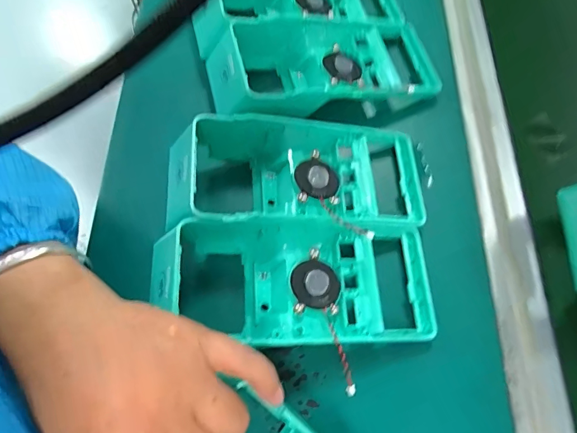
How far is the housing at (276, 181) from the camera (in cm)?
30.2
